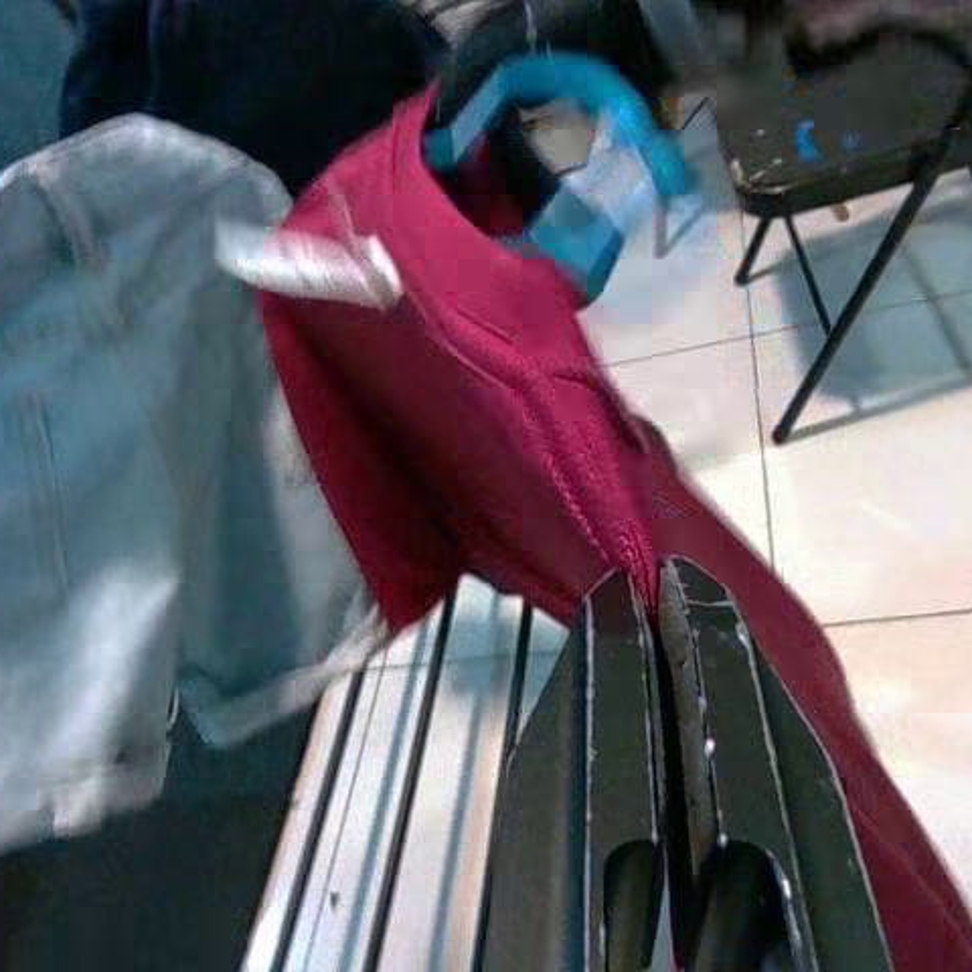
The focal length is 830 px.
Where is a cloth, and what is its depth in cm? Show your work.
Pixel: (144, 547)
Endpoints: (156, 122), (156, 794)
Span in the image = 794 − 122 = 672 px
Real span ≈ 33.7 cm
Distance = focal length × real span / span in the image = 830 × 33.7 / 672 = 41.6 cm
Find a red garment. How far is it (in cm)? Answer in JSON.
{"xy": [509, 403], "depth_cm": 12.9}
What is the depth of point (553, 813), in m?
0.068
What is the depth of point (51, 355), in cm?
37.0
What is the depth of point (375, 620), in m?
0.485
